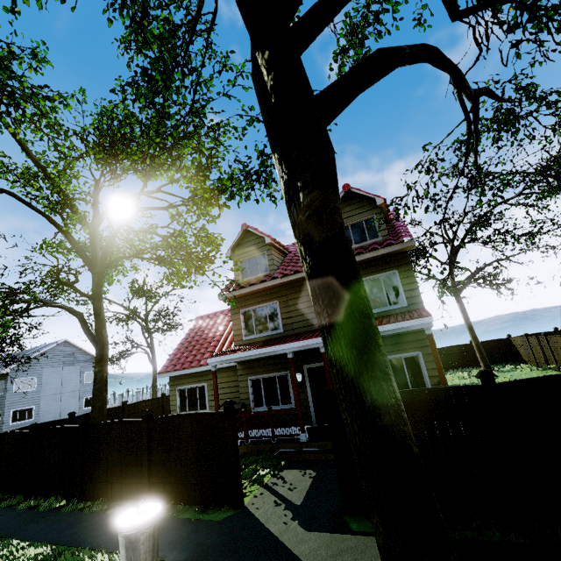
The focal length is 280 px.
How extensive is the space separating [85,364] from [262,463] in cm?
3638

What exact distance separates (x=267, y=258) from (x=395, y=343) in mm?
6440

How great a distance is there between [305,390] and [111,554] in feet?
23.5

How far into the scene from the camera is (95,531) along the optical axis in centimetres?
635

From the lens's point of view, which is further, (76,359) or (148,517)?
(76,359)

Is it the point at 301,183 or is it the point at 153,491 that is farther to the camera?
the point at 153,491

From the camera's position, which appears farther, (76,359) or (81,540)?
(76,359)

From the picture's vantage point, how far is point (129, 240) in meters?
19.4

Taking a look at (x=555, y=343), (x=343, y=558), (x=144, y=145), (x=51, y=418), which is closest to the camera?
(x=343, y=558)

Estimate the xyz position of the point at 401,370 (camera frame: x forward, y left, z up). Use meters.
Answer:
(9.87, -4.24, -3.16)

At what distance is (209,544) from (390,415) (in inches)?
206

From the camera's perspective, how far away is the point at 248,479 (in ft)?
25.0

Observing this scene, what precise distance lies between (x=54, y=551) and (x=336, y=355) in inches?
303

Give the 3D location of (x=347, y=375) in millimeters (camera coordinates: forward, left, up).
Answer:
(2402, -574, -815)

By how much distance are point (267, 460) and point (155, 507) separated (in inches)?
172

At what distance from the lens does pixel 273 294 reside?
12484 millimetres

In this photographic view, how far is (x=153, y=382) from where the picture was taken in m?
29.3

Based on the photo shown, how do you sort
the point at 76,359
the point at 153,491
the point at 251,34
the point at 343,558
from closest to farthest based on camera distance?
the point at 251,34 < the point at 343,558 < the point at 153,491 < the point at 76,359

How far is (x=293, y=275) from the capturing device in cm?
1173

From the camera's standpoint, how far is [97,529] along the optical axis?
21.0 feet

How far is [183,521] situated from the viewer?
243 inches

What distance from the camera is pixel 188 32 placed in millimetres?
10656

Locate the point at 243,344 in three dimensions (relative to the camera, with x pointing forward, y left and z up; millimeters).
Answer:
(12430, 1651, -2855)
